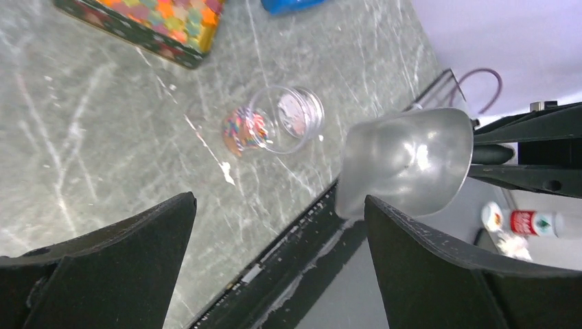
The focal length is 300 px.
Quick check: fingertips to the jar, along the approach axis, how far?
260 millimetres
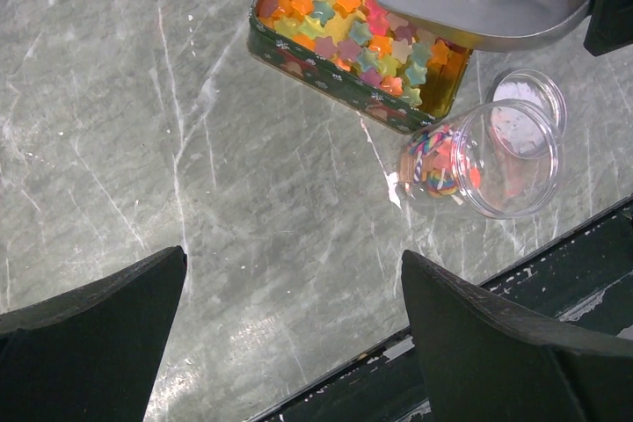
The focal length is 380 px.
Quick check: fingertips to the jar, along the approach axis, how far?
124 millimetres
